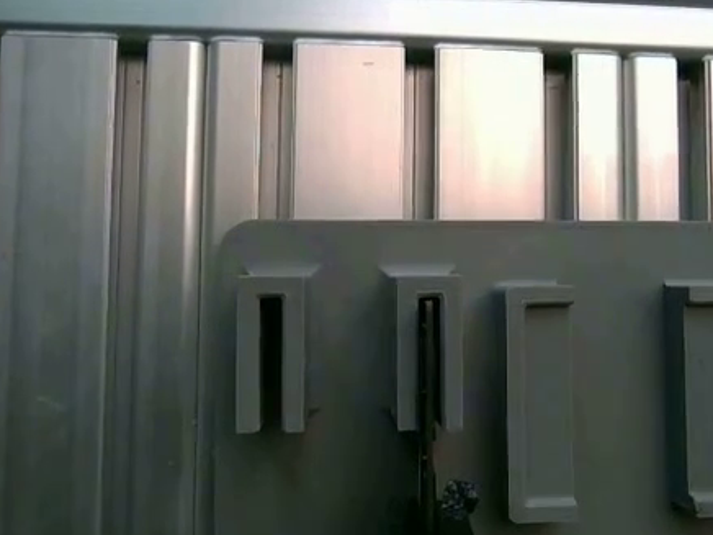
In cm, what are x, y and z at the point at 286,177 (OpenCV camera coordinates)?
(-1.9, -2.5, 17.9)

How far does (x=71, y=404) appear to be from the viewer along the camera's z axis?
17.3cm

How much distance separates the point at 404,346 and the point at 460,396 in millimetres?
17

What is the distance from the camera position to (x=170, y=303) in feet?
0.574

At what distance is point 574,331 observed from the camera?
0.567 ft

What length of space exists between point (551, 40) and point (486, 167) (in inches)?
1.65

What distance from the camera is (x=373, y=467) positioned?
6.73 inches

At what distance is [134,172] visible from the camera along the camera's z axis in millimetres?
176

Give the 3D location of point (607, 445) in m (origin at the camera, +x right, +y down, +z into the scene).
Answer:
(0.067, 0.048, 0.173)

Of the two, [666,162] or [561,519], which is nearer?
[561,519]

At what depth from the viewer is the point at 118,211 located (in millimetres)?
176

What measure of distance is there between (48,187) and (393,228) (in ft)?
0.305

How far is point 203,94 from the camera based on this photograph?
0.178 metres

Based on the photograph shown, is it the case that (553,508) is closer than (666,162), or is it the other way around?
(553,508)

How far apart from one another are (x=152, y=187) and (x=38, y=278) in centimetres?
3.8

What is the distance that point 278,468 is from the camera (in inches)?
6.72

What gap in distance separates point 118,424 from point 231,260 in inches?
2.07

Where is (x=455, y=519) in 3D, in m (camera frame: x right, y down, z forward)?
(0.021, 0.054, 0.139)

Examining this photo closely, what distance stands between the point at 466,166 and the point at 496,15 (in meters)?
0.044

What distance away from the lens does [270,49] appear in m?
0.180
